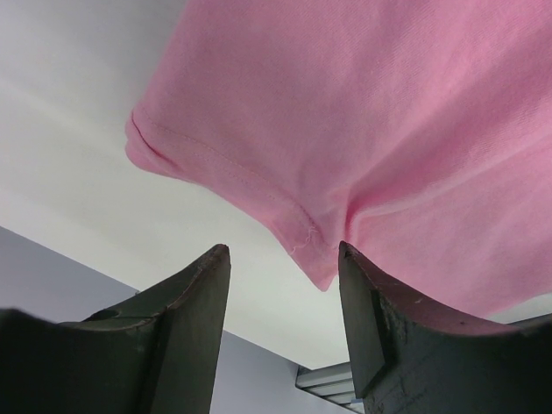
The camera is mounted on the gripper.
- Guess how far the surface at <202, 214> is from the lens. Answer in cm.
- around 19.8 cm
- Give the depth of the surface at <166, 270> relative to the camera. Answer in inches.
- around 10.2 in
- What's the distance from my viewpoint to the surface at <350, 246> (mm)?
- around 137 mm
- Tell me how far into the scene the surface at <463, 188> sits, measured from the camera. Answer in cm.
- around 14.6 cm
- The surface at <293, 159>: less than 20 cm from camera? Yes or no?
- yes
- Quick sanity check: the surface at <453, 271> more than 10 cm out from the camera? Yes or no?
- yes
